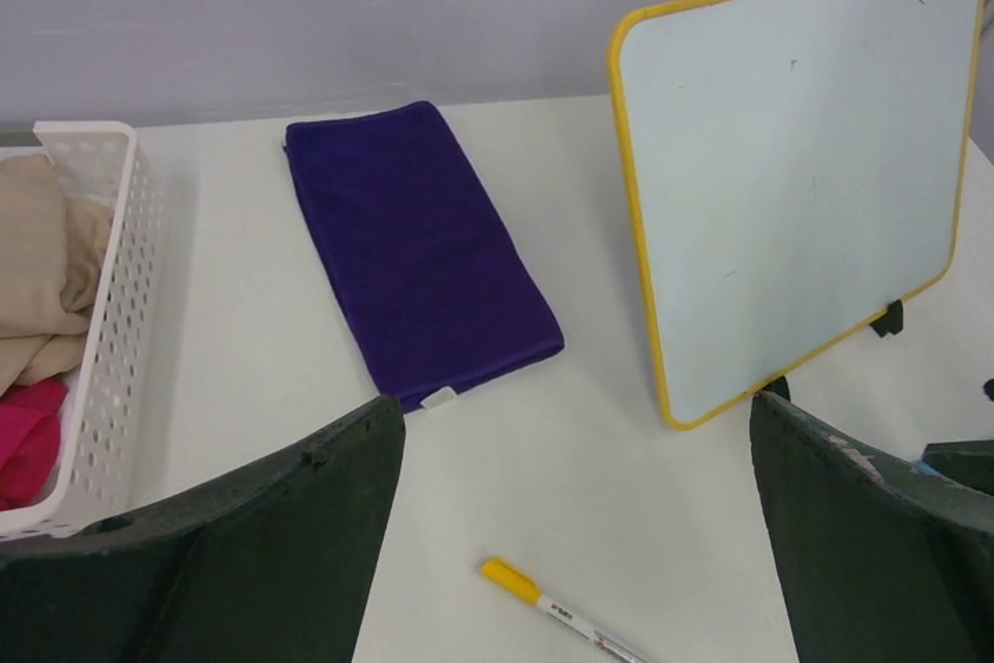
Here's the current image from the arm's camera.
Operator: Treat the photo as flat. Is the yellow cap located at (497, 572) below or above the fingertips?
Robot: Below
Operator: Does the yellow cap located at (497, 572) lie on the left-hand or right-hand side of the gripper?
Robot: Left
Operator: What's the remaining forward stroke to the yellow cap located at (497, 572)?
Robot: 1.8 in
